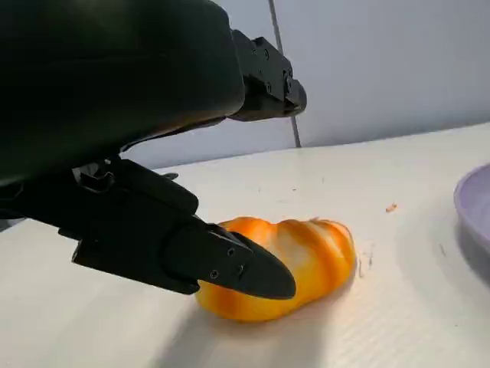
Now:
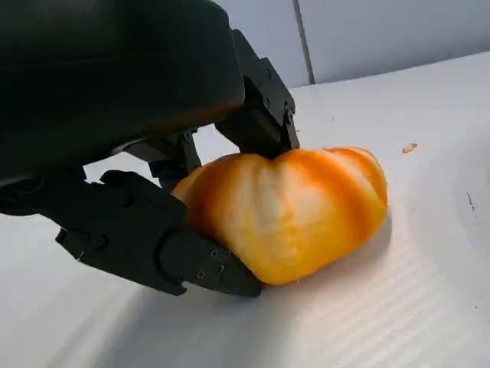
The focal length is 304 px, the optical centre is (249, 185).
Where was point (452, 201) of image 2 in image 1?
[428, 250]
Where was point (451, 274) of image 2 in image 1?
[435, 304]
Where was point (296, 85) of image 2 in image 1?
[284, 147]
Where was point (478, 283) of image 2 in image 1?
[455, 309]
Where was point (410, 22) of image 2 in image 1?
[379, 103]
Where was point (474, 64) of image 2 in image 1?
[430, 139]
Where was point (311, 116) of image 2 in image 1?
[302, 177]
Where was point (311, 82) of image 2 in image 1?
[298, 146]
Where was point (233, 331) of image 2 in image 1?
[274, 353]
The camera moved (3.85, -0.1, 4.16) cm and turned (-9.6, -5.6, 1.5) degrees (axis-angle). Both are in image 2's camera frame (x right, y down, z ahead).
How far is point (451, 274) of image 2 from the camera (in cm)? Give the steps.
Match in image 1: (435, 304)
Lens distortion: small
Corrected for the turn = (435, 304) rotated by (9.6, 5.6, -1.5) degrees = (470, 249)
Parallax in y = 249 - 274 = -25 px
Pixels from centre = 249 - 185 = 64 px
Depth = (focal length * move down - pixels from centre * move ahead) / parallax = (304 * (-0.1) - 64 * 4.16) / (-25) = (-30.4 - 266.24) / (-25) = -296.64 / (-25) = 11.9 cm
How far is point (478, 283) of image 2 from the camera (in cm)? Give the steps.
Match in image 1: (455, 309)
Lens distortion: small
Corrected for the turn = (455, 309) rotated by (9.6, 5.6, -1.5) degrees = (492, 254)
Parallax in y = 254 - 283 = -29 px
Pixels from centre = 254 - 185 = 69 px
Depth = (focal length * move down - pixels from centre * move ahead) / parallax = (304 * (-0.1) - 69 * 4.16) / (-29) = (-30.4 - 287.04) / (-29) = -317.44 / (-29) = 10.9 cm
